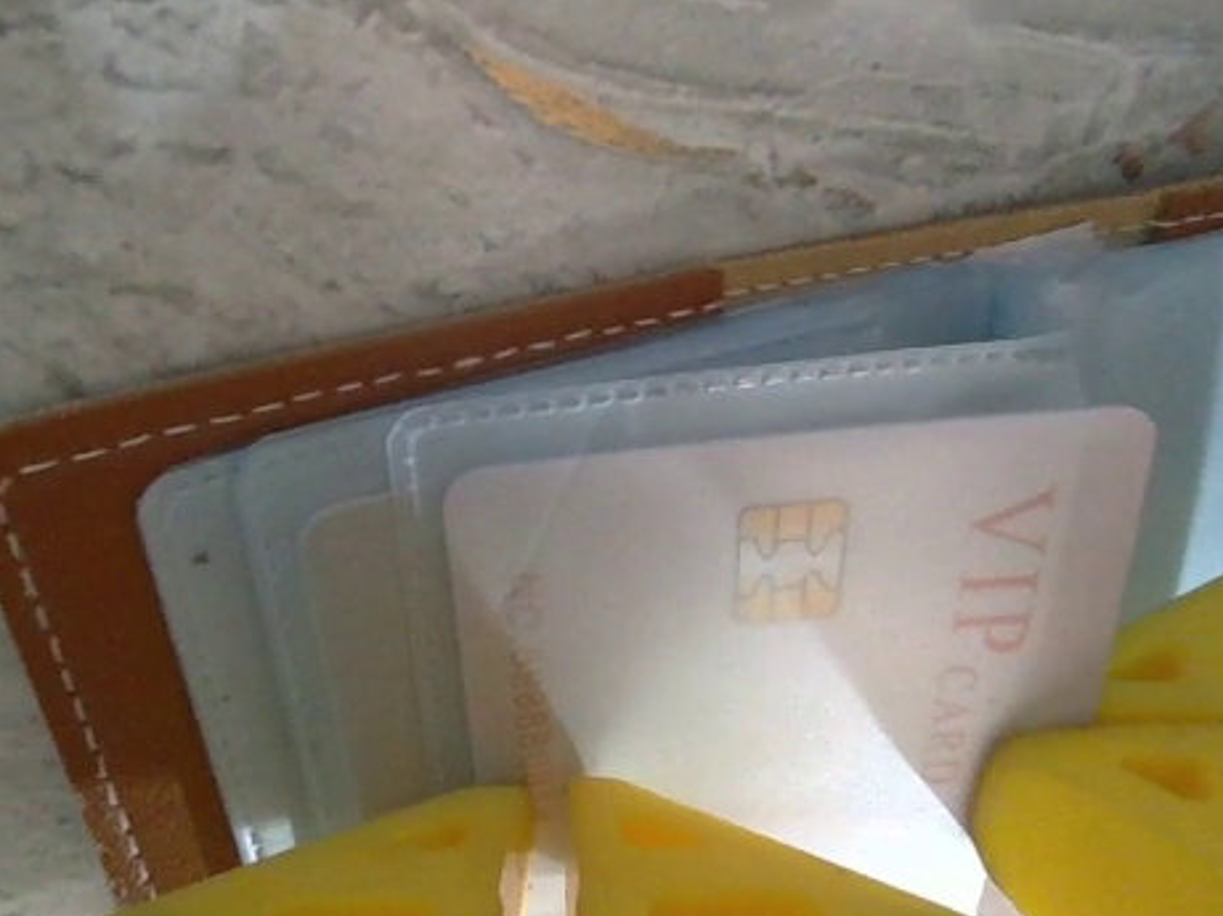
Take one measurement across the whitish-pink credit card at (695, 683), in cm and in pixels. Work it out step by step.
Real size ≈ 5.4 cm
Opposite edges: (469, 700), (1104, 654)
Size in pixels = √((1104 − 469)² + (700 − 654)²) = 637 px
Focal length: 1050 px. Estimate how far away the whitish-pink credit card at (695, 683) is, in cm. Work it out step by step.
Distance from the camera = focal length × real size / size in pixels = 1050 × 5.4 / 637 = 8.9 cm
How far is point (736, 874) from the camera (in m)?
0.071
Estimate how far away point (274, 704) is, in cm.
8.3
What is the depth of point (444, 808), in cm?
8.2
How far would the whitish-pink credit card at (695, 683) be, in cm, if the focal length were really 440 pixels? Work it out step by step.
Distance from the camera = focal length × real size / size in pixels = 440 × 5.4 / 637 = 3.7 cm
